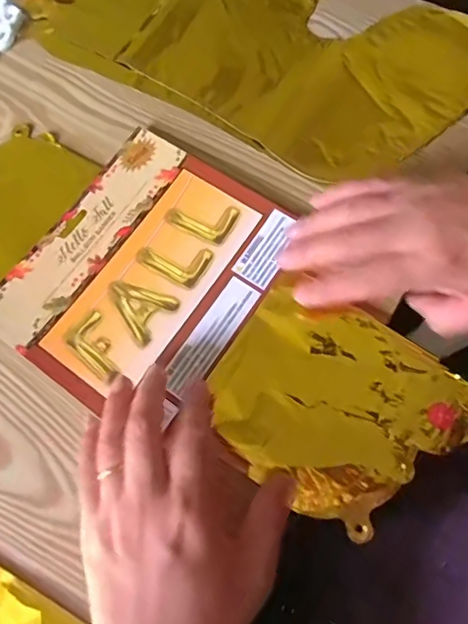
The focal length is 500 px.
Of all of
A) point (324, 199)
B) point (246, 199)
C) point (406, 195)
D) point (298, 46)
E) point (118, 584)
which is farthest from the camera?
point (298, 46)

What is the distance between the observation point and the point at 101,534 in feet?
0.876

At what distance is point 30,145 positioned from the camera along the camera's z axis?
0.396 meters

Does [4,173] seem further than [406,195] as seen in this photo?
Yes

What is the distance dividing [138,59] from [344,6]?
0.195m

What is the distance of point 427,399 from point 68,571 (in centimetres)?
23.9

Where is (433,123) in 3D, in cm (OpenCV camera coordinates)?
(15.9, -15.1, 39.7)

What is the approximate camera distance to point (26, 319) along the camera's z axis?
0.352m

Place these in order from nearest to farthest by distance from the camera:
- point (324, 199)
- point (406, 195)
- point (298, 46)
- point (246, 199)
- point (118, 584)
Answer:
1. point (118, 584)
2. point (406, 195)
3. point (324, 199)
4. point (246, 199)
5. point (298, 46)

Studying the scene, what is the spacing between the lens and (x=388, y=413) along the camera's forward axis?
1.077ft

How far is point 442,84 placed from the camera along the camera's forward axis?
409mm

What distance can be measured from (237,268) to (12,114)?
241 millimetres

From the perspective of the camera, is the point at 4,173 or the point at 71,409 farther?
the point at 4,173

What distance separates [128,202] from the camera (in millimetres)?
377

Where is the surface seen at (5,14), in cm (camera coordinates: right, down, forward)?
(-21.2, -27.6, 43.1)

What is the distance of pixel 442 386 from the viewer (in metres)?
0.333

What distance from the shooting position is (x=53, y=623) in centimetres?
30.0

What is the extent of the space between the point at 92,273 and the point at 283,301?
0.139m

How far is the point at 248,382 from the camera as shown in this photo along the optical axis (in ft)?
1.097

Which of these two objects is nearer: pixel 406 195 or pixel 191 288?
pixel 406 195

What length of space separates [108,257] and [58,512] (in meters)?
0.169

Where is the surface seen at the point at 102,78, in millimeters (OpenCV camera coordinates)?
(-114, -204, 416)
